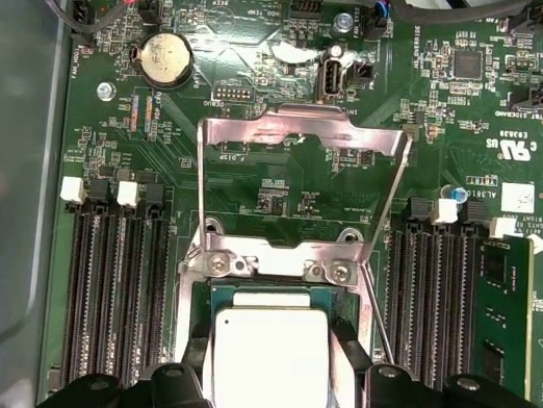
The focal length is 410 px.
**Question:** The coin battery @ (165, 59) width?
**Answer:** 2.4 cm or so.

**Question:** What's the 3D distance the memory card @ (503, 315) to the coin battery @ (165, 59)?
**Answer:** Somewhere around 15.3 cm.

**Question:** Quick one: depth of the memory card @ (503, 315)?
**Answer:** Close to 13.9 cm.

